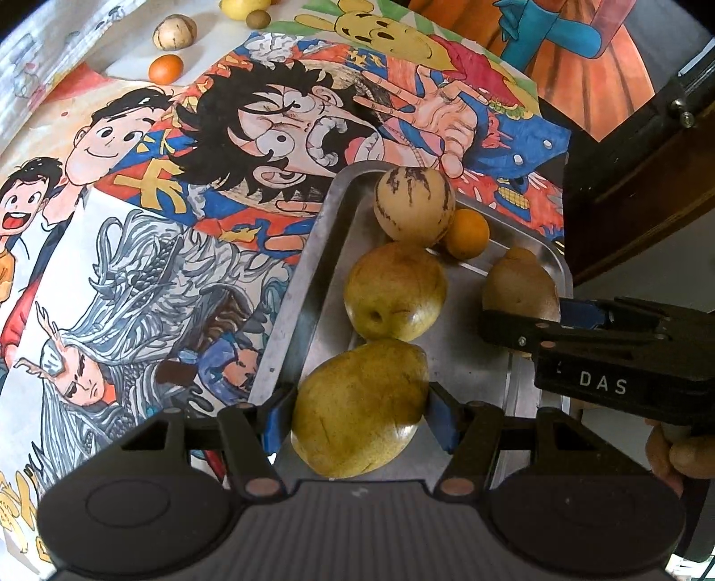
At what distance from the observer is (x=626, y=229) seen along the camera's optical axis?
0.627 metres

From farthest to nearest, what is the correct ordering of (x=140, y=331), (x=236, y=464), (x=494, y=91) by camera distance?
(x=494, y=91)
(x=140, y=331)
(x=236, y=464)

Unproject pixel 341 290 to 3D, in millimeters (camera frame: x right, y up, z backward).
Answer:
(-11, 12, -193)

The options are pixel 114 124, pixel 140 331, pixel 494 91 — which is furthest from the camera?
pixel 494 91

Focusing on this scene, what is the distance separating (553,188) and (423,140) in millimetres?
144

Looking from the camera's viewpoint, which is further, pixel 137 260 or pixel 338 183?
pixel 338 183

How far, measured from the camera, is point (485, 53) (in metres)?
0.381

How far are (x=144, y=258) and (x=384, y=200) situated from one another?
14.6cm

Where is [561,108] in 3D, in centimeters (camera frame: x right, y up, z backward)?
(49.6, 50.0, -59.4)

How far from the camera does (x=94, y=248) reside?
0.149 m

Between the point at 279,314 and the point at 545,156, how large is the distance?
1.006 feet

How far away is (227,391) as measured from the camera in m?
0.152

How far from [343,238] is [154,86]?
0.778 ft

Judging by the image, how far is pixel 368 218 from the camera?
0.213 m

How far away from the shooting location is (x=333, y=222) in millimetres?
196

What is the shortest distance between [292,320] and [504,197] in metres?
0.217

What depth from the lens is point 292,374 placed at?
0.543 feet

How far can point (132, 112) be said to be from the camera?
7.48 inches

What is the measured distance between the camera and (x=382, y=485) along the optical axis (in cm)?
6.1

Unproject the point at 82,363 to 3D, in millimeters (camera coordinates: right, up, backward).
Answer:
(-153, -29, -133)

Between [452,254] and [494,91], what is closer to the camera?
[452,254]

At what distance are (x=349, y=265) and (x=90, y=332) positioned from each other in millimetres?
160

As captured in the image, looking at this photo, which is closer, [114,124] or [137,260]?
[137,260]
